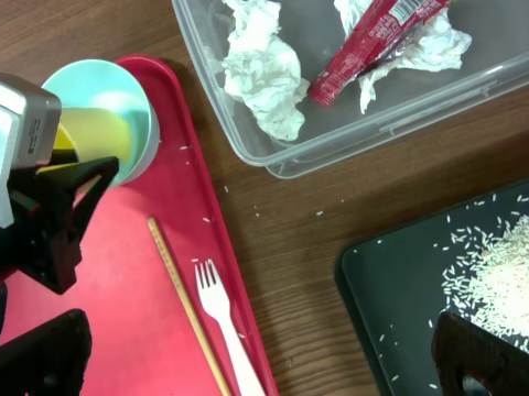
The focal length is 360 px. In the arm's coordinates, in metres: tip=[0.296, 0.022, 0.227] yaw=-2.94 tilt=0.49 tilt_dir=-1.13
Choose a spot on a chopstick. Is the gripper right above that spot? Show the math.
Chopstick: pixel (168, 260)
Spot straight below the gripper: (295, 247)
Offset right in the image ≈ -0.121 m
Offset up in the image ≈ -0.014 m
Image right, in the arm's axes = (cos(yaw), sin(yaw)) = (cos(-2.94), sin(-2.94)) = (-0.980, -0.200)
Image up, in the arm's axes = (-sin(yaw), cos(yaw)) = (0.200, -0.980)
Move = offset right × image right + offset up × image up = -0.121 × (-0.980, -0.200) + (-0.014) × (0.200, -0.980) = (0.116, 0.038) m
Goal = tip + move = (0.296, 0.022) + (0.116, 0.038) = (0.412, 0.060) m
Length of the move = √(0.116² + 0.038²) = 0.122 m
Lined up (within 0.02 m)? 0.122 ≥ 0.02, so no
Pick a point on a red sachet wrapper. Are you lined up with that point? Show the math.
Red sachet wrapper: pixel (392, 15)
Spot straight below the gripper: (295, 247)
Offset right in the image ≈ 0.080 m
Offset up in the image ≈ 0.193 m
Image right, in the arm's axes = (cos(yaw), sin(yaw)) = (cos(-2.94), sin(-2.94)) = (-0.980, -0.200)
Image up, in the arm's axes = (-sin(yaw), cos(yaw)) = (0.200, -0.980)
Move = offset right × image right + offset up × image up = 0.080 × (-0.980, -0.200) + 0.193 × (0.200, -0.980) = (-0.040, -0.205) m
Goal = tip + move = (0.296, 0.022) + (-0.040, -0.205) = (0.256, -0.183) m
Length of the move = √((-0.040)² + (-0.205)²) = 0.209 m
Lined up (within 0.02 m)? 0.209 ≥ 0.02, so no
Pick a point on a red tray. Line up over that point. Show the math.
Red tray: pixel (148, 361)
Spot straight below the gripper: (295, 247)
Offset right in the image ≈ -0.141 m
Offset up in the image ≈ -0.113 m
Image right, in the arm's axes = (cos(yaw), sin(yaw)) = (cos(-2.94), sin(-2.94)) = (-0.980, -0.200)
Image up, in the arm's axes = (-sin(yaw), cos(yaw)) = (0.200, -0.980)
Move = offset right × image right + offset up × image up = -0.141 × (-0.980, -0.200) + (-0.113) × (0.200, -0.980) = (0.116, 0.139) m
Goal = tip + move = (0.296, 0.022) + (0.116, 0.139) = (0.412, 0.161) m
Length of the move = √(0.116² + 0.139²) = 0.181 m
Lined up before the move (within 0.02 m)? 0.181 ≥ 0.02, so no
